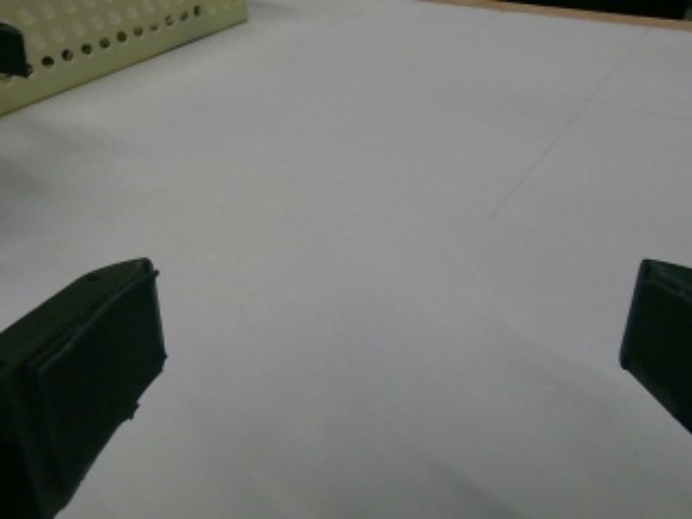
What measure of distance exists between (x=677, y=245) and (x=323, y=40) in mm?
317

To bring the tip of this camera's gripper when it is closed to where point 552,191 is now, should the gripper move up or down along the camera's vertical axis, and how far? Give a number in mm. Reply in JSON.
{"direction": "up", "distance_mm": 38}

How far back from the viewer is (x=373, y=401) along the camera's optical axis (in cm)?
14.2

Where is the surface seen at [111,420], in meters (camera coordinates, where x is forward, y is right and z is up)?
(0.073, -0.036, -0.025)

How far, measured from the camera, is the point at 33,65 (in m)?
0.33

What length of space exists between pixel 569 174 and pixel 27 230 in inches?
10.18

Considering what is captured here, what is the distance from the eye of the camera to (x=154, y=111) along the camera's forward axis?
0.32 meters

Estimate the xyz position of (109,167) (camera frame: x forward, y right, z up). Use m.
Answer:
(0.260, -0.130, 0.051)

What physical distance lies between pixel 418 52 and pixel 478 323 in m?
0.27

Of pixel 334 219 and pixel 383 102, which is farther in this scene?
pixel 383 102

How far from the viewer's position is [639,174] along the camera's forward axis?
0.22m

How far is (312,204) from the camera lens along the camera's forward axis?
8.64 inches

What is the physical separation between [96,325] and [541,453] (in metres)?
0.12

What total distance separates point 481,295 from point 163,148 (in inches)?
7.90

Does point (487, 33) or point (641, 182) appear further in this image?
point (487, 33)

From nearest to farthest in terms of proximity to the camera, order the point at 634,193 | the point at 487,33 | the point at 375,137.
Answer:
the point at 634,193
the point at 375,137
the point at 487,33

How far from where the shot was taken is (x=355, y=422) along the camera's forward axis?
0.14 metres

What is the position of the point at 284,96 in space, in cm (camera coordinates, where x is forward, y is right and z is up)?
(31.6, -4.1, 11.0)

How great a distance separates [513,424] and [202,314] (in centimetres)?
11.1

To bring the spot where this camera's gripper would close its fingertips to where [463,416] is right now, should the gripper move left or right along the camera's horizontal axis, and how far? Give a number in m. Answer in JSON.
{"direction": "right", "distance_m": 0.024}

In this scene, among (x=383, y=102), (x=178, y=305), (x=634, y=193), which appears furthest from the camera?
(x=383, y=102)

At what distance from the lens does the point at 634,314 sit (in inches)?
3.35

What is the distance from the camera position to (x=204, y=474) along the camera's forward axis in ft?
0.42

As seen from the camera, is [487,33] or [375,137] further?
[487,33]

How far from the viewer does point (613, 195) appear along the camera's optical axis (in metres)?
0.21

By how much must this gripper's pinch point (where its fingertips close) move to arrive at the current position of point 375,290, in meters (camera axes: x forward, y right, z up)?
(0.063, 0.001, -0.005)

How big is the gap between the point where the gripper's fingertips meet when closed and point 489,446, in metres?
0.06
